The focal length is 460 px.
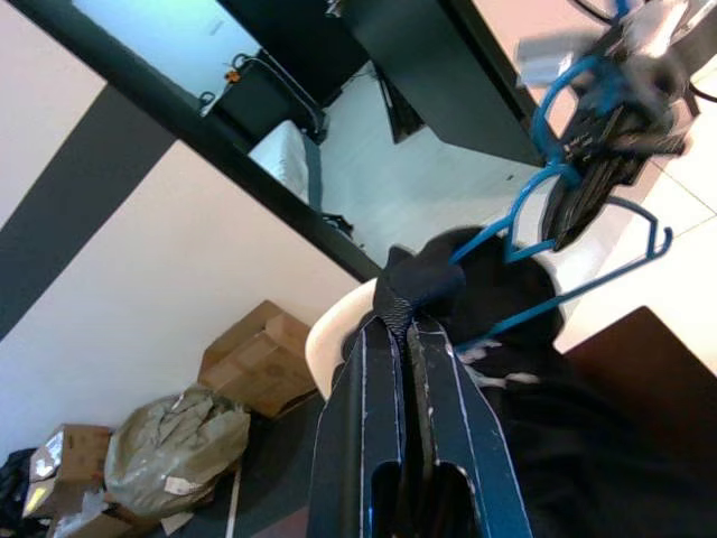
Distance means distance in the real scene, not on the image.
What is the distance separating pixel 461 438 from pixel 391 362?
0.020 m

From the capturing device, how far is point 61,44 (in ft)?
3.548

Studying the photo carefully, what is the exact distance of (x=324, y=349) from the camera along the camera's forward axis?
2.752 ft

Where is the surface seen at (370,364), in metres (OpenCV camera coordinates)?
(0.002, 0.018, 0.083)

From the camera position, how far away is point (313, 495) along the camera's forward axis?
0.220 ft

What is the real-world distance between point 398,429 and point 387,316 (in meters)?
0.030

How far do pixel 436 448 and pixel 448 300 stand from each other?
51mm

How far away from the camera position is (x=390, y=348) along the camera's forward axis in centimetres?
8.9

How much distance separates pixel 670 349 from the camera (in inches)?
18.70

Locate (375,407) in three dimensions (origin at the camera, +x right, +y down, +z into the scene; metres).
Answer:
(0.002, 0.023, 0.075)

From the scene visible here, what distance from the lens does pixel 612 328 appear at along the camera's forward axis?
1.742 feet

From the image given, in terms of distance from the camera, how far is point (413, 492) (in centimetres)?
7.0

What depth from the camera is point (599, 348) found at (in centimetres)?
52.9

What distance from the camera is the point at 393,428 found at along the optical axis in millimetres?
72

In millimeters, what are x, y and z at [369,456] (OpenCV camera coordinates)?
(1, 28, 68)

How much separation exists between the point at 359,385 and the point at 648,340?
0.525 m
